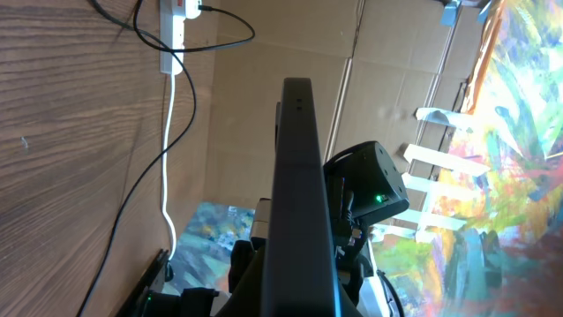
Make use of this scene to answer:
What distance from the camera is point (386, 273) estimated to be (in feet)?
3.964

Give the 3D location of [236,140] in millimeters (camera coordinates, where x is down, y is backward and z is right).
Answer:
(-63, -1031, -163)

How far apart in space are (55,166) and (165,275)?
1.488 feet

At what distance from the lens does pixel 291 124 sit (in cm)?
10.5

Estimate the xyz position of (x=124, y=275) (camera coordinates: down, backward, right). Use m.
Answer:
(0.207, -0.506, -0.279)

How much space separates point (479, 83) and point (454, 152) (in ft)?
0.817

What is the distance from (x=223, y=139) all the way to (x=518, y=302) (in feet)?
4.792

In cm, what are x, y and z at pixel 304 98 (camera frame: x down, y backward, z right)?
(-2.5, -12.0, 1.0)

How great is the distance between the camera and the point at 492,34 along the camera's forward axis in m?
0.926

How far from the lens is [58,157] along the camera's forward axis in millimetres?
306

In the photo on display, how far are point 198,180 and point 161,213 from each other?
30.9 centimetres

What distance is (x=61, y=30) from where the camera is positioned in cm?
28.4

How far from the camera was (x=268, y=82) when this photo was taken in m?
0.971

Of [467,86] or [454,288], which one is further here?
[454,288]

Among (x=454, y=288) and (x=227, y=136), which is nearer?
(x=227, y=136)

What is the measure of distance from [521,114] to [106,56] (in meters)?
1.250

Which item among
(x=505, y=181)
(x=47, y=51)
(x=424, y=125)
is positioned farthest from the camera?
(x=505, y=181)

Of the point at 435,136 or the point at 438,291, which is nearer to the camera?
the point at 435,136

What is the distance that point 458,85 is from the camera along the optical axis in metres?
0.973

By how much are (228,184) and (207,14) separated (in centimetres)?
57.8

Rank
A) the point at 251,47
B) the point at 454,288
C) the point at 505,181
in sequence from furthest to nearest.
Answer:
the point at 454,288 > the point at 505,181 > the point at 251,47

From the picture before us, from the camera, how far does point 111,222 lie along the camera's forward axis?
1.439ft

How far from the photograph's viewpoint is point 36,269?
0.298m
